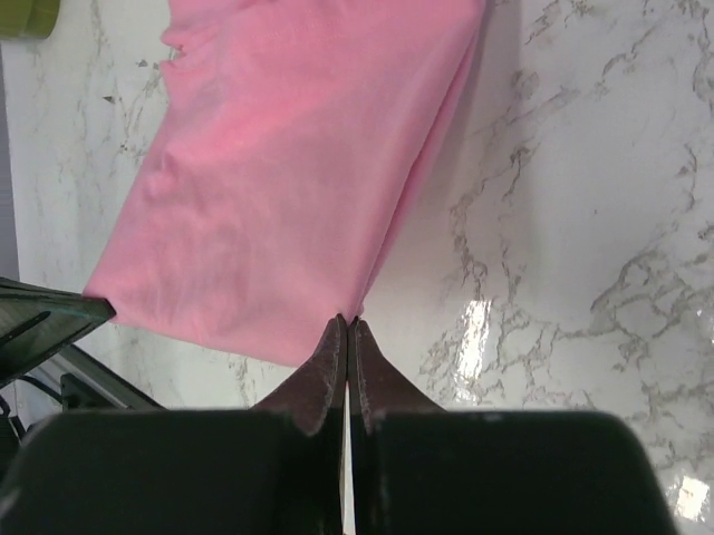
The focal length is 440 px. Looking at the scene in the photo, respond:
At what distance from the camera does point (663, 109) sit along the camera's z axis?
0.162 meters

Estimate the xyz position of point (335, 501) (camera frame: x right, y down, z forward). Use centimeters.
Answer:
(-0.3, 3.3, 6.2)

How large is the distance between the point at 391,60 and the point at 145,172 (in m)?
0.194

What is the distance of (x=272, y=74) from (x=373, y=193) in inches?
4.08

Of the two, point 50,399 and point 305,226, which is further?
point 50,399

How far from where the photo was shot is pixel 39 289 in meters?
0.281

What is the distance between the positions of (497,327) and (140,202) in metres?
0.246

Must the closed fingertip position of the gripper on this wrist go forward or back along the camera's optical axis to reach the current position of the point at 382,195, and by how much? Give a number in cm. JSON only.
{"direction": "forward", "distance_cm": 5.3}

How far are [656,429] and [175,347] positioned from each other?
1.160 ft

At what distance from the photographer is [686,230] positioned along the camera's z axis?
0.531 feet

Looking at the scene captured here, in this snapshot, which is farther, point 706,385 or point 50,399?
point 50,399

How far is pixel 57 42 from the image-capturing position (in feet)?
1.490

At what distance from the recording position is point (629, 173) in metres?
0.170

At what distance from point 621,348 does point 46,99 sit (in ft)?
1.963

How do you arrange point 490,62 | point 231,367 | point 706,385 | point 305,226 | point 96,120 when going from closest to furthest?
point 706,385, point 490,62, point 305,226, point 231,367, point 96,120

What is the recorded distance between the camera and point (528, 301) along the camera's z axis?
200 mm

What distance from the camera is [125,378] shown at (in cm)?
45.3

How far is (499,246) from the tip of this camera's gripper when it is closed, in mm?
95

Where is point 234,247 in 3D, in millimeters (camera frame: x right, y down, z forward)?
(-71, -12, 259)

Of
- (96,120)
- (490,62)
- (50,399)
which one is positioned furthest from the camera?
(50,399)

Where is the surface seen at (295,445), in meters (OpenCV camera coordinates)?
(-0.006, 0.017, 0.042)

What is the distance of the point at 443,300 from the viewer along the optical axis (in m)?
0.225

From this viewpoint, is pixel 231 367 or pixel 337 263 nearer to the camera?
pixel 337 263

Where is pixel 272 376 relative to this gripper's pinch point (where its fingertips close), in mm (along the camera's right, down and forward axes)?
(-57, 57, 164)

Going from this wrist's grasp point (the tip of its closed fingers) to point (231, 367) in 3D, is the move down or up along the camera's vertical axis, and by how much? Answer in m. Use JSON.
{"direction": "down", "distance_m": 0.057}

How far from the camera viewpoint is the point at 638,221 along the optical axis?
0.171m

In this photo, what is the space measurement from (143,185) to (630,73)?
28.8cm
